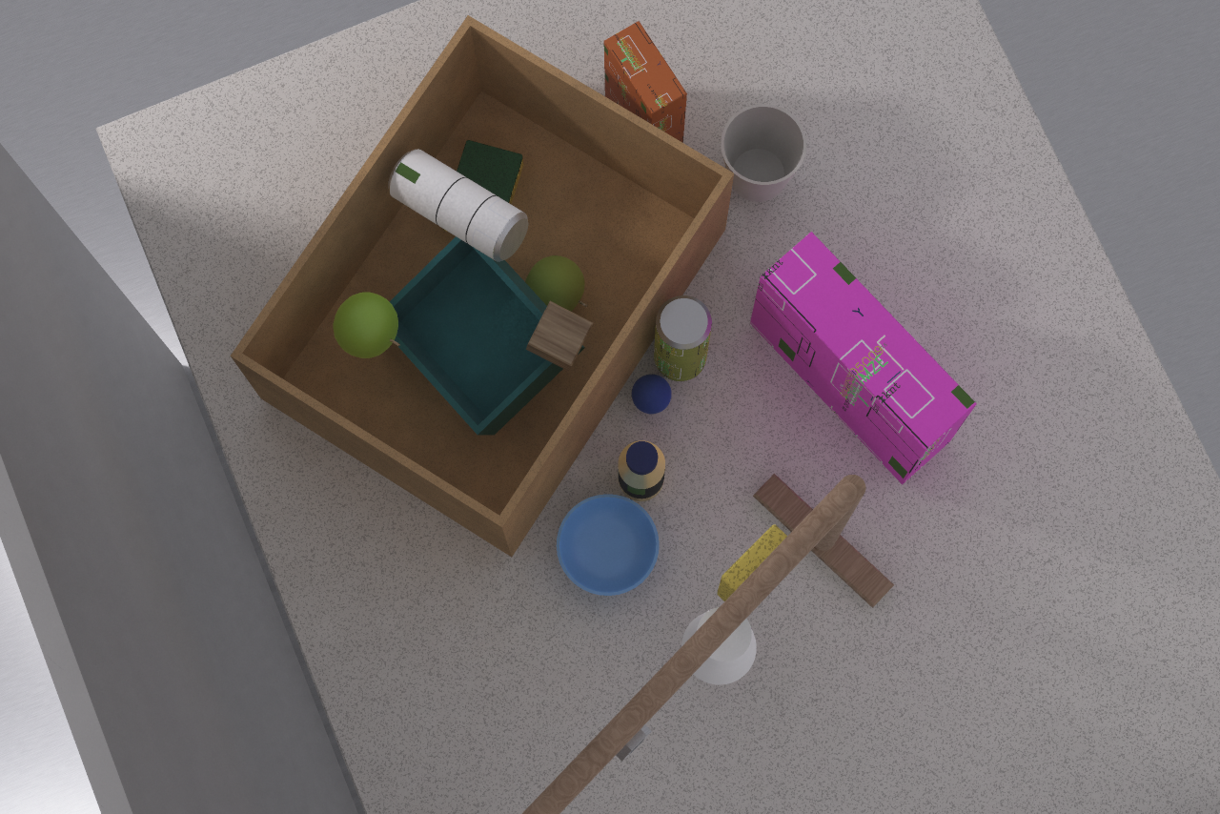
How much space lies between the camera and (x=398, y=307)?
2.056 meters

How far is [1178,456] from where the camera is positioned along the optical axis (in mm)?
2091

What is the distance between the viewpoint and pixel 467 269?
208.7cm

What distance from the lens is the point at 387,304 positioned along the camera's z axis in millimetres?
2001

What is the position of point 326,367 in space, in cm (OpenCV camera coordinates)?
(-28.5, -4.0, 211.4)

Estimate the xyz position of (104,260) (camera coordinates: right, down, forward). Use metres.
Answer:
(-0.737, -0.213, 3.067)

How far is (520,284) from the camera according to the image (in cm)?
204.3

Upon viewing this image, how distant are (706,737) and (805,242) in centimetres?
48.5

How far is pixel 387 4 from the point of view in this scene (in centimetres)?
315.7

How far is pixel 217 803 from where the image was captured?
1.805 metres

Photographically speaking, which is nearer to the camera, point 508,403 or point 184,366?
point 508,403

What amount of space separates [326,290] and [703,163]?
396mm

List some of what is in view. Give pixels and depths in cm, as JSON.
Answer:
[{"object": "box", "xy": [643, 81], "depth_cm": 200.3}]

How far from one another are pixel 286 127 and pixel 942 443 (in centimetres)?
74.5

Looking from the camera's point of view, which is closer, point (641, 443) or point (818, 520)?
point (818, 520)

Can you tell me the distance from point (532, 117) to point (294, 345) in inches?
13.43

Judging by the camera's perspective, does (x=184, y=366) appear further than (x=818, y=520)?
Yes

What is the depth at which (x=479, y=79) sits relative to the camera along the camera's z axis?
2.150 metres
